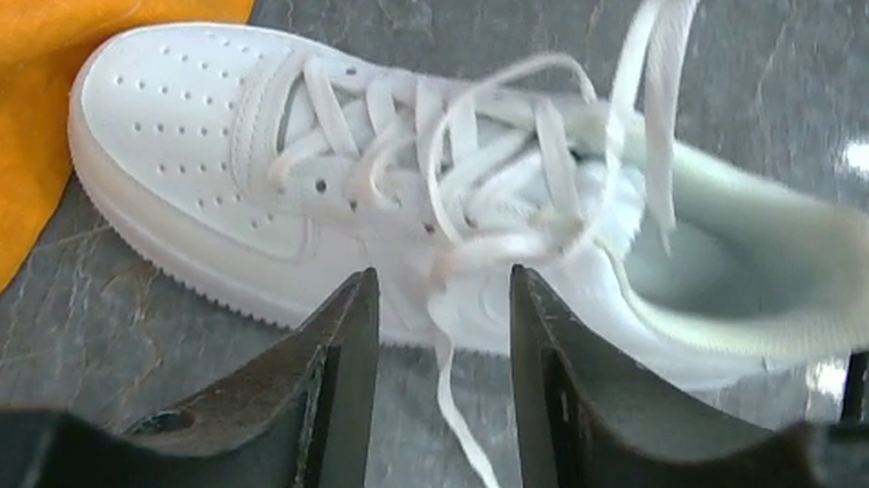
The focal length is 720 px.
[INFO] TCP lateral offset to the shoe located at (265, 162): 5.8 cm left
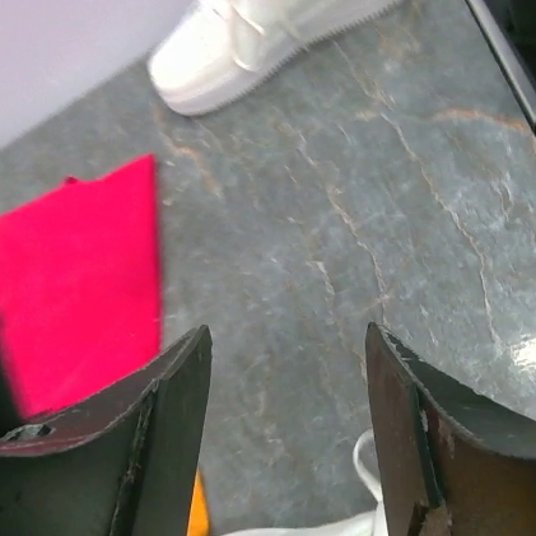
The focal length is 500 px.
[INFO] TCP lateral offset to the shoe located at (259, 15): 2.8 cm left
